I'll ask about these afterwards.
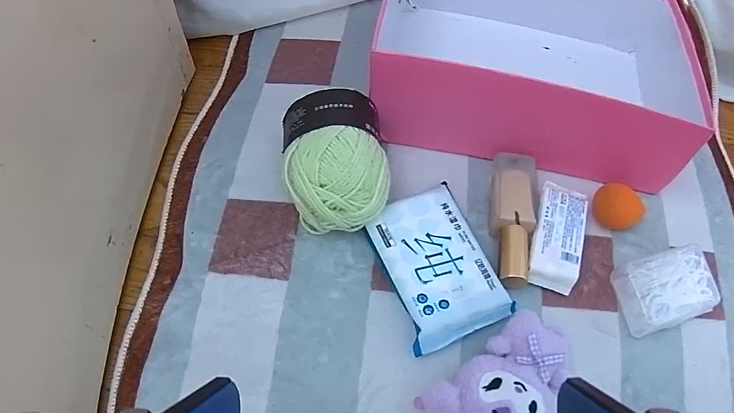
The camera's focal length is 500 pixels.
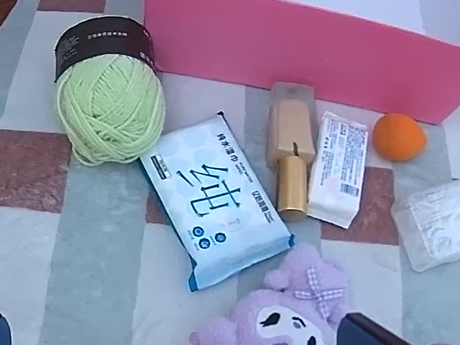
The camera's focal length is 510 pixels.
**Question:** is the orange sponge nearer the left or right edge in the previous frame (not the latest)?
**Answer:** right

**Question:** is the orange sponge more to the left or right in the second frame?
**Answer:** right

